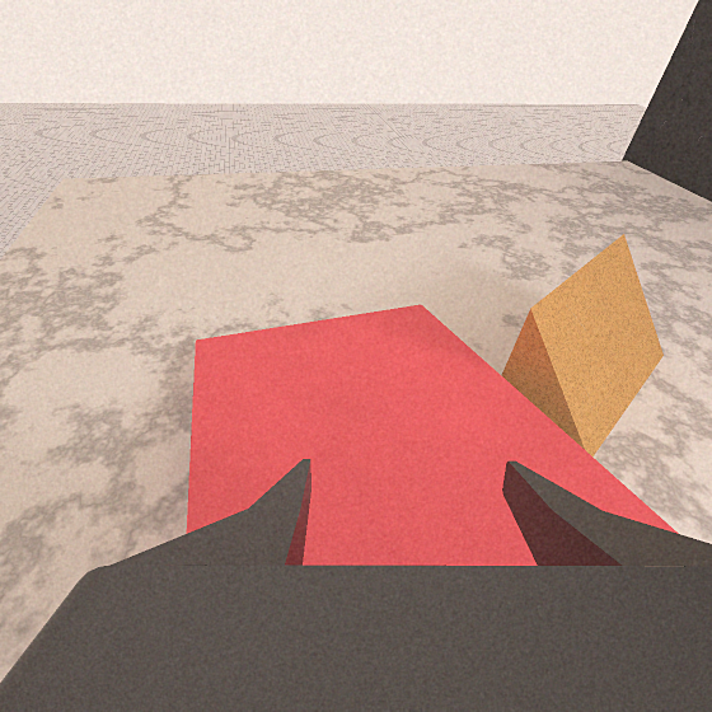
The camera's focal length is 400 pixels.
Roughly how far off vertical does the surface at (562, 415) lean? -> 0 degrees
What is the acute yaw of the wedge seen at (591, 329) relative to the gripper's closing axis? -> 43 degrees
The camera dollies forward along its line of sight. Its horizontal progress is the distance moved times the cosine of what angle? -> 44 degrees
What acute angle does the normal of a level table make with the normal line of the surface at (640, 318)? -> 48 degrees
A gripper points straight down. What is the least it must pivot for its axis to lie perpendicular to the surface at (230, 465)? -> 13 degrees
